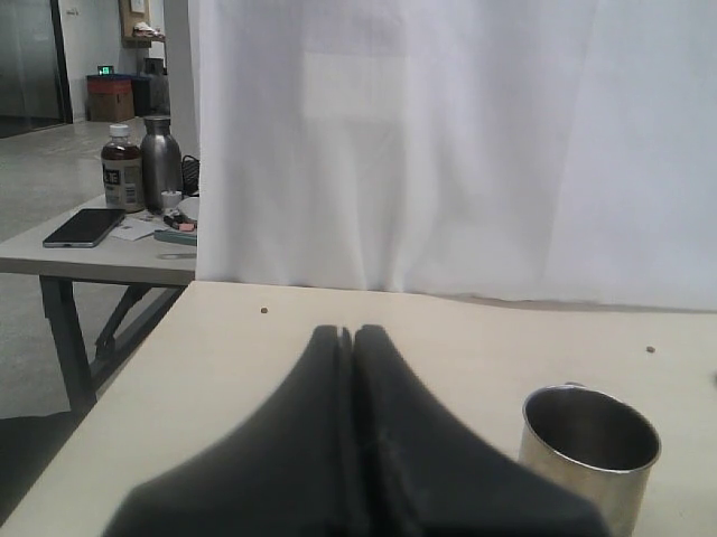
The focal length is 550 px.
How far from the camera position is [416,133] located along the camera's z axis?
638 mm

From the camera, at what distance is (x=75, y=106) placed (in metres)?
4.62

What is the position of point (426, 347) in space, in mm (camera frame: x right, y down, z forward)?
(75, 113, 593)

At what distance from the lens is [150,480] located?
40.4cm

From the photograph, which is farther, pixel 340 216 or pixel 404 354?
pixel 340 216

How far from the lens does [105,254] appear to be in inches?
33.19

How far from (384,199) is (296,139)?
0.13 meters

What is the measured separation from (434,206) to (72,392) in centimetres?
71.6

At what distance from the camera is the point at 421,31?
60.3 centimetres

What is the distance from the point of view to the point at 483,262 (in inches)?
27.32

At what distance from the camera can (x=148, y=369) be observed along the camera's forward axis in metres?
0.54

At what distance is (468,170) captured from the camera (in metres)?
0.65

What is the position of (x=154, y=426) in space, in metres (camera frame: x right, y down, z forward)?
(-0.167, 0.152, 0.459)

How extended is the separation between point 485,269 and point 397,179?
163mm

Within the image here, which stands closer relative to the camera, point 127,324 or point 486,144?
point 486,144

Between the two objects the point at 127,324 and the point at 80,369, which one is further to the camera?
the point at 127,324

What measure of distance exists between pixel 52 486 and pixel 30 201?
2951 millimetres

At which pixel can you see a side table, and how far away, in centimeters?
[102, 252], 85.2 centimeters
